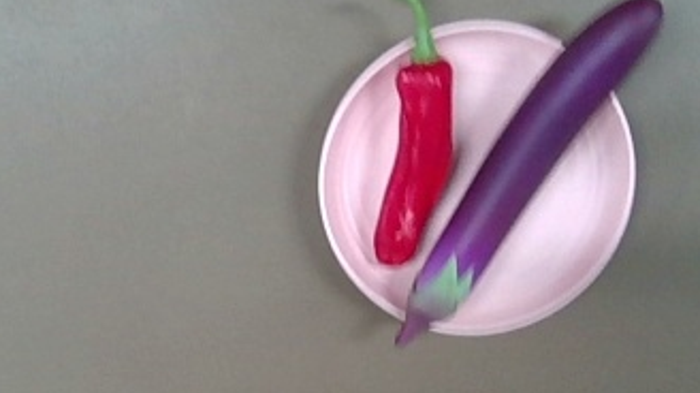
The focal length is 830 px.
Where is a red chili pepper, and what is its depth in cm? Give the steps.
Position in the image: (423, 159)
Endpoints: (410, 256), (425, 11)
Apparent size = √((425 − 410)² + (256 − 11)²) = 245 px
True size ≈ 15.2 cm
Distance from the camera = focal length × true size ÷ apparent size = 830 × 15.2 ÷ 245 = 51.5 cm
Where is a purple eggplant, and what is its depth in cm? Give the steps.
Position in the image: (600, 58)
Endpoints: (494, 148), (541, 181)
Apparent size = √((541 − 494)² + (181 − 148)²) = 57 px
True size ≈ 3.4 cm
Distance from the camera = focal length × true size ÷ apparent size = 830 × 3.4 ÷ 57 = 49.5 cm
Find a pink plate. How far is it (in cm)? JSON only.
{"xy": [562, 244], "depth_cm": 54.7}
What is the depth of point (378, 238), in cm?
53.6
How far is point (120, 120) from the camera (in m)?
0.56
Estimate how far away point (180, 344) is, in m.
0.59
